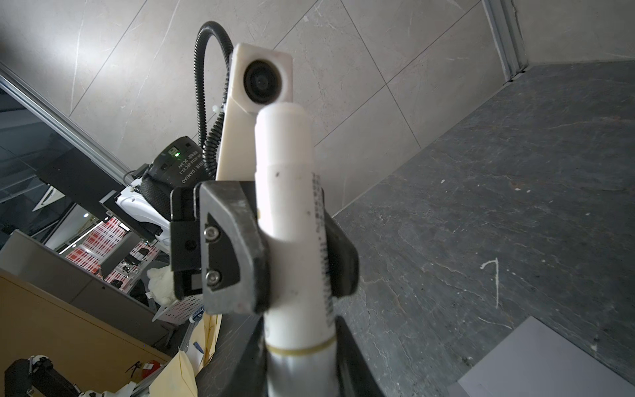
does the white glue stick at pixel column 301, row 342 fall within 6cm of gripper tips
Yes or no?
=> Yes
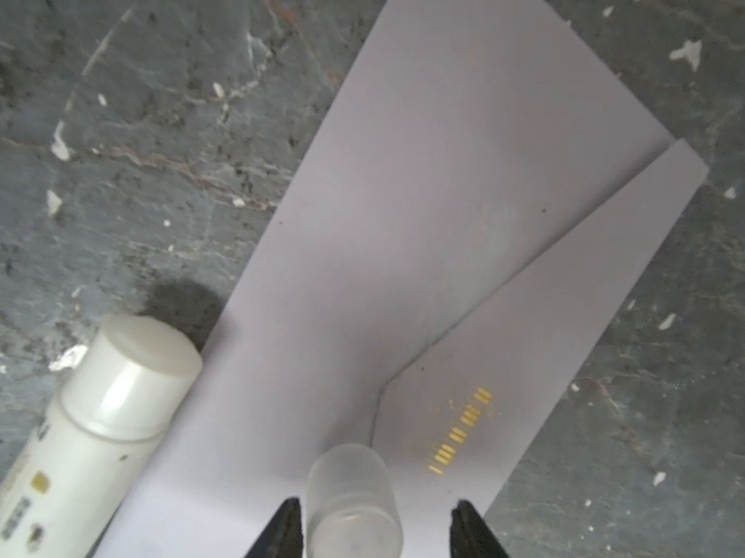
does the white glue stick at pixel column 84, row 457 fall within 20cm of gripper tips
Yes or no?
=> Yes
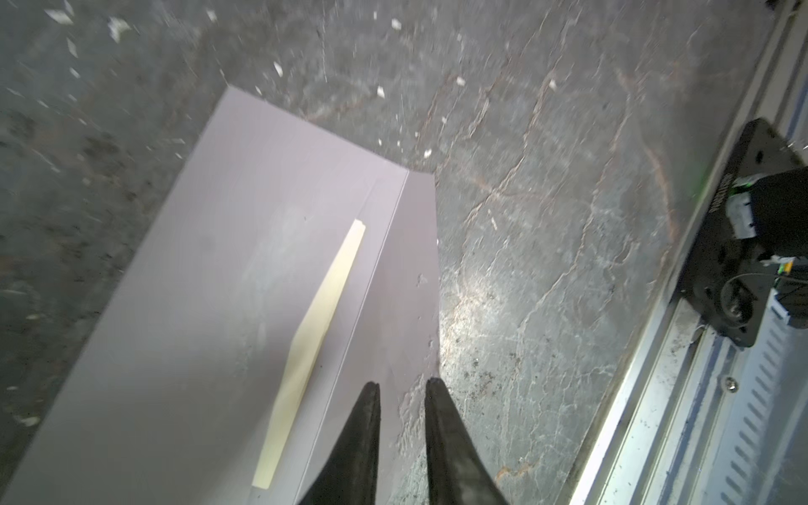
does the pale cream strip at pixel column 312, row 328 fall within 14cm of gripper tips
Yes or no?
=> Yes
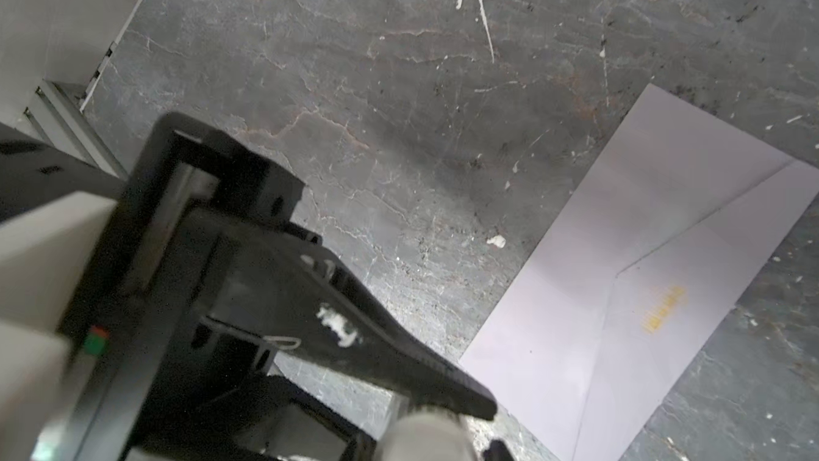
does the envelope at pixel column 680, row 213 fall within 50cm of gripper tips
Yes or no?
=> Yes
